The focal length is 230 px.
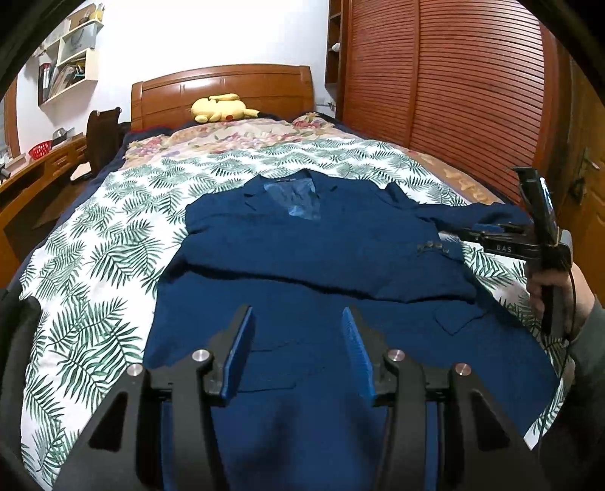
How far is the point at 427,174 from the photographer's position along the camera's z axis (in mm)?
617

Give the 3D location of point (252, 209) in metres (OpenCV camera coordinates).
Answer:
(-0.097, -0.084, 0.460)

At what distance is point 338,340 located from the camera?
0.23m

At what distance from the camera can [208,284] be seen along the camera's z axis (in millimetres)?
285

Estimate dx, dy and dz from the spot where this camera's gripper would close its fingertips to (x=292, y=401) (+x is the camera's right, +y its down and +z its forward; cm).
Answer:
(-0.6, 9.3, 3.7)

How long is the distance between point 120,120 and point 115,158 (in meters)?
0.64

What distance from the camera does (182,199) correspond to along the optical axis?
499mm

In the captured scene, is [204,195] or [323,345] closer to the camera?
[323,345]

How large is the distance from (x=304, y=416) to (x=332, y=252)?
0.803 feet

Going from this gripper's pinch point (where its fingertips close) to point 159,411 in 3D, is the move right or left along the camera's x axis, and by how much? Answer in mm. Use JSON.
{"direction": "left", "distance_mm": 53}

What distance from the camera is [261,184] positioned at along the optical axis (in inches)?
20.94

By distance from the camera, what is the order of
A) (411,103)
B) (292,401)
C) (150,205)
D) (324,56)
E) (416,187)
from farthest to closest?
(324,56) → (411,103) → (416,187) → (150,205) → (292,401)

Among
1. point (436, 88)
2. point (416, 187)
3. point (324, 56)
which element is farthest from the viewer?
point (324, 56)

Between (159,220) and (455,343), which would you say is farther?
(159,220)

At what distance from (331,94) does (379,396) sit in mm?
2245

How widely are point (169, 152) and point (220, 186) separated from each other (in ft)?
2.18

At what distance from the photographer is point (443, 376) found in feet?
0.21

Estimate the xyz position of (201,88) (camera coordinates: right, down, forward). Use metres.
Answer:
(-0.730, -1.211, 1.297)

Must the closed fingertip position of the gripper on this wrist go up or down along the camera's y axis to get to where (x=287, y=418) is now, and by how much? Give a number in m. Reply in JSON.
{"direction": "down", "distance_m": 0.102}

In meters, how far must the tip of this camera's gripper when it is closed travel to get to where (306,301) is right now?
0.14

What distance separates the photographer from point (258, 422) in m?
0.15

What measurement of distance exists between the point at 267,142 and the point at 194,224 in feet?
2.77

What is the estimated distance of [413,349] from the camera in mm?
211

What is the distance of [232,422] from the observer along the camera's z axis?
5.61 inches

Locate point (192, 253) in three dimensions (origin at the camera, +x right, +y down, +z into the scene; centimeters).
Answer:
(-15.3, 0.4, 30.5)

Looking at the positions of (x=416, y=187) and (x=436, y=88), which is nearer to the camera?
(x=416, y=187)

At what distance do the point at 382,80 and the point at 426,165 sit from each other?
0.79 metres
